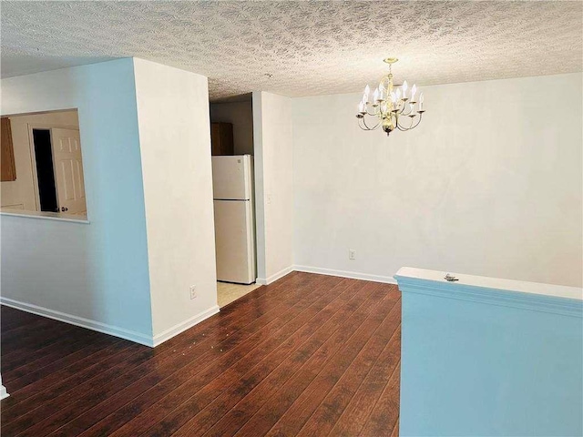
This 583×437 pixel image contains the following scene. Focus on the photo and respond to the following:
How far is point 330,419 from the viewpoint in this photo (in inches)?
93.1

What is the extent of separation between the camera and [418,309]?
73.2 inches

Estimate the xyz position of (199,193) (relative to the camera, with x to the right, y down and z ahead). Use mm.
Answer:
(-867, -237, 3736)

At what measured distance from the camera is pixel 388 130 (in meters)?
3.18

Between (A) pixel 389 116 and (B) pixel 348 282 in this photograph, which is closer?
(A) pixel 389 116

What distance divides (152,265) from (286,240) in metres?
2.32

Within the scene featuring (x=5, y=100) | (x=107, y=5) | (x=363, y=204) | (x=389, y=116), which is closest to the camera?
(x=107, y=5)

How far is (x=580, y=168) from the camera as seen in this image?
151 inches

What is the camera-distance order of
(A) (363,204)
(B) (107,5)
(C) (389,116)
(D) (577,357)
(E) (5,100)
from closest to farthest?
(D) (577,357), (B) (107,5), (C) (389,116), (E) (5,100), (A) (363,204)

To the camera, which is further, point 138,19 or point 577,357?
point 138,19

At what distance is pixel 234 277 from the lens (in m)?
4.99

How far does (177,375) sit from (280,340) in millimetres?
921

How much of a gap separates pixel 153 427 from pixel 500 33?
10.6 feet

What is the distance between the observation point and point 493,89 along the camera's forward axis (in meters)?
4.11

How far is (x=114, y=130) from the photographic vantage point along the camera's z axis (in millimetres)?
3193

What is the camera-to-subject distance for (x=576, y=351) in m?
1.57

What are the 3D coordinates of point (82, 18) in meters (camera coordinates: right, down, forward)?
(-1.11, -1.07, 2.10)

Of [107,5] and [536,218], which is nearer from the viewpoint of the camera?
[107,5]

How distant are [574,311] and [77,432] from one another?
8.51 ft

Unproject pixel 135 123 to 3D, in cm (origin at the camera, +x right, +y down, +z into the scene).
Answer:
(-122, -74, 307)

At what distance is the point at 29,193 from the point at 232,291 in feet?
9.89

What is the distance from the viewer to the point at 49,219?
375cm

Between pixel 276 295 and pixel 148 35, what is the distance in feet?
9.78
